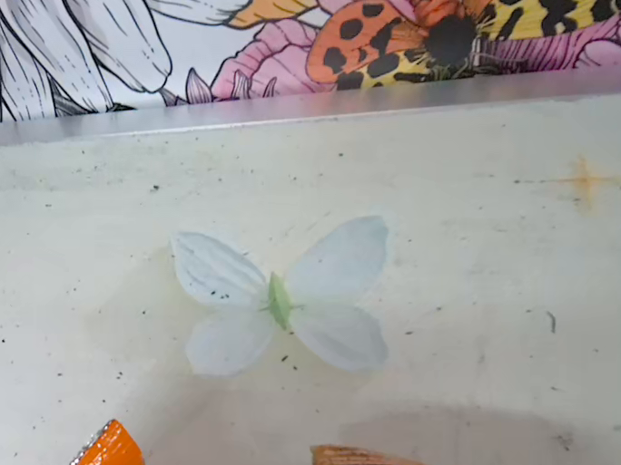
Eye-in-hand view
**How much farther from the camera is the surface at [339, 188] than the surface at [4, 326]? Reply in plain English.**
Behind the surface at [4, 326], at a greater camera distance, sits the surface at [339, 188], by 56 mm.

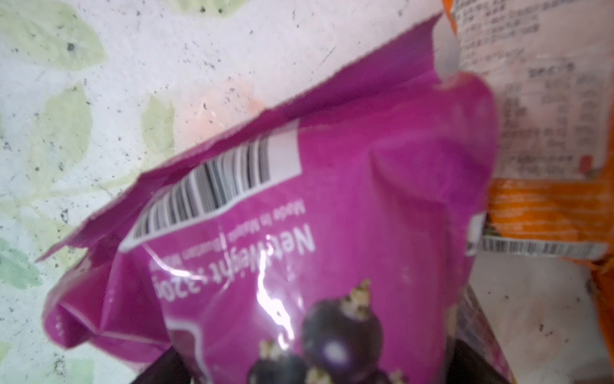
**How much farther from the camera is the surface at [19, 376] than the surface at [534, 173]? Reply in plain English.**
Behind the surface at [534, 173], at a greater camera distance, sits the surface at [19, 376], by 75 mm.

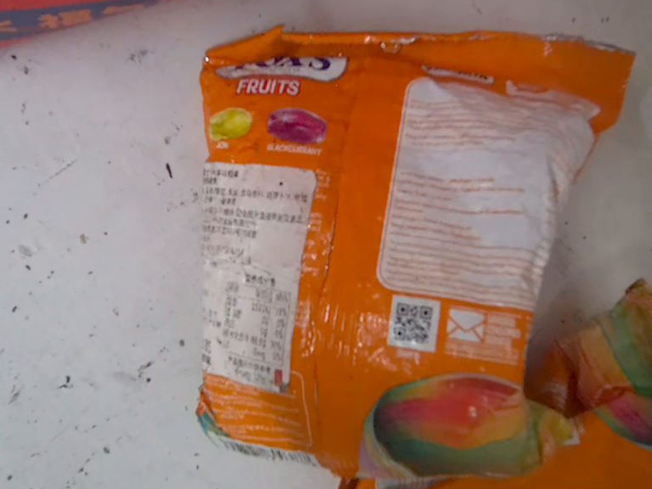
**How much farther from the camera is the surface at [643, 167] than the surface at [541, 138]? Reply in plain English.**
Behind the surface at [541, 138], at a greater camera distance, sits the surface at [643, 167], by 86 mm.

